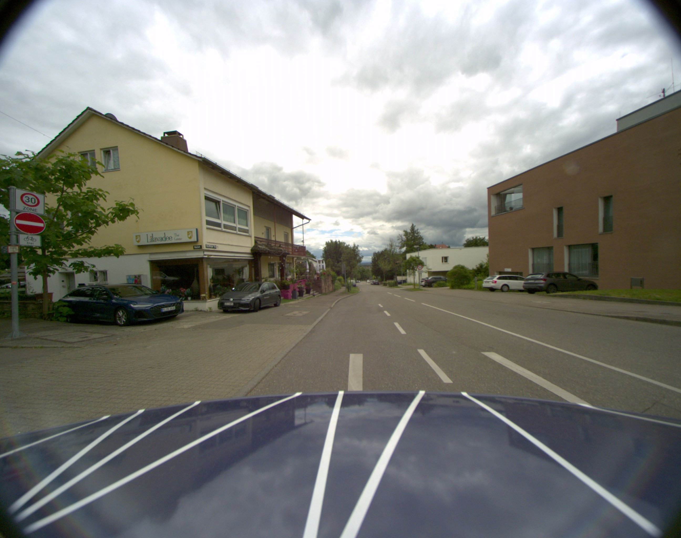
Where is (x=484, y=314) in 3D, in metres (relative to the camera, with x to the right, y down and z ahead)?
(5.83, 1.76, 9.76)

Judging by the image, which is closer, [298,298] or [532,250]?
[298,298]

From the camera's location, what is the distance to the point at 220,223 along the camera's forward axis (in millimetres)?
12605

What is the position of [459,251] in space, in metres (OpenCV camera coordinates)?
(24.42, -4.22, 49.41)

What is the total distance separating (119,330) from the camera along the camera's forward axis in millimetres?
7997

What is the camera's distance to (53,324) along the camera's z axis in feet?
27.8

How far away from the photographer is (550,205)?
20477 millimetres

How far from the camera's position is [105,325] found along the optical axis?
8.40 meters

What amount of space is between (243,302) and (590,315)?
45.3 ft

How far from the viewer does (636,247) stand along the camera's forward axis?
50.2 feet

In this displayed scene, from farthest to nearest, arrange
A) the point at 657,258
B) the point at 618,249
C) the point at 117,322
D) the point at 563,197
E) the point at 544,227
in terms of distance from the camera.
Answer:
the point at 544,227 → the point at 563,197 → the point at 618,249 → the point at 657,258 → the point at 117,322

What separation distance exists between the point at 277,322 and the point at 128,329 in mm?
4869

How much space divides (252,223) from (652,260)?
81.6ft

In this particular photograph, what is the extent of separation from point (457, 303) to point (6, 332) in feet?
61.3

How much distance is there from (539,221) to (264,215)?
79.7 feet

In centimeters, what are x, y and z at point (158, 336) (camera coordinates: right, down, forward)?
(-549, 194, 717)

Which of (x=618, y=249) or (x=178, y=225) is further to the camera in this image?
(x=618, y=249)

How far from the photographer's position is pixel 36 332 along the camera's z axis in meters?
7.33

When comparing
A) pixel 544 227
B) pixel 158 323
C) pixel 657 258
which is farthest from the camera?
pixel 544 227

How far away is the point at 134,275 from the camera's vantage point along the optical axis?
1194cm

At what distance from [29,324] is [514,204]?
33.5m

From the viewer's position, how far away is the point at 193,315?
11.0 meters

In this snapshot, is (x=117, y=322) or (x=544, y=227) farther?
(x=544, y=227)
